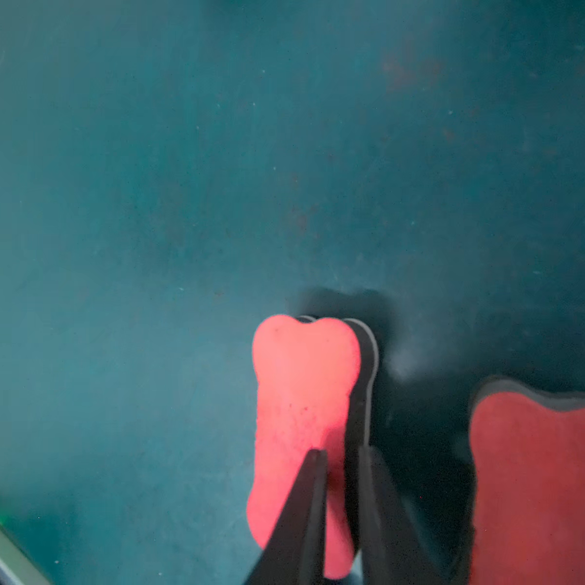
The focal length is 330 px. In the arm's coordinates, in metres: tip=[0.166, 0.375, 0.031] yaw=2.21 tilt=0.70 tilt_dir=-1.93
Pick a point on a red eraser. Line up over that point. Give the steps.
Red eraser: at (301, 405)
Where the gripper would land: (344, 477)
Gap right in the image ≈ -0.012 m
Gap up in the image ≈ 0.018 m
Image right, in the arm's axes = (cos(yaw), sin(yaw)) = (cos(2.21), sin(2.21)) = (-0.597, 0.803)
Image up, in the arm's axes = (-sin(yaw), cos(yaw)) = (-0.803, -0.597)
Move = gap right × image right + gap up × image up = -0.012 × (-0.597, 0.803) + 0.018 × (-0.803, -0.597) = (-0.007, -0.020) m
Goal = tip + move = (0.166, 0.375) + (-0.007, -0.020) = (0.159, 0.355) m
Distance to move = √((-0.007)² + (-0.020)²) = 0.021 m
Lined up already (within 0.02 m)? 0.021 ≥ 0.02, so no
